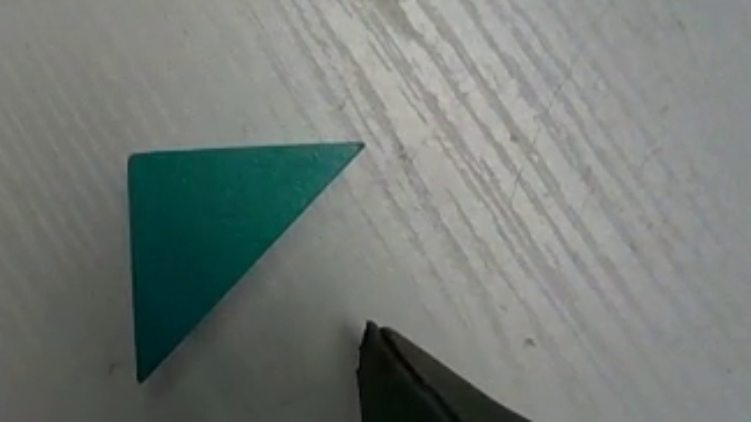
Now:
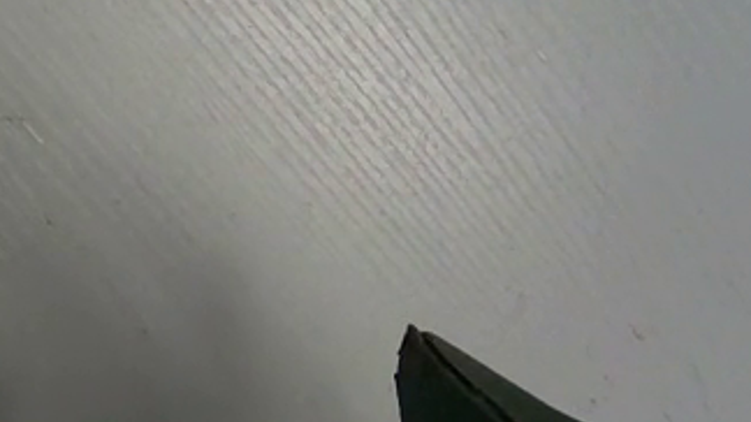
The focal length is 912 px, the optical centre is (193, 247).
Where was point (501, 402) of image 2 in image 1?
on the gripper
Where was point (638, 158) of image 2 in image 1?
out of view
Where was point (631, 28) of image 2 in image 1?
out of view
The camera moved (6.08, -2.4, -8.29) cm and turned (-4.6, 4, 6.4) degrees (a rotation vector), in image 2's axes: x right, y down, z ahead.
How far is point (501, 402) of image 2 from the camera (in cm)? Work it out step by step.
Same point in image 1: it moves with the camera, so can't triangulate
Depth by eye: about 11.0 cm
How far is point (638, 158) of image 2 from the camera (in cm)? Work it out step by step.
Same point in image 1: out of view, so can't triangulate
Depth by eye: about 23.7 cm
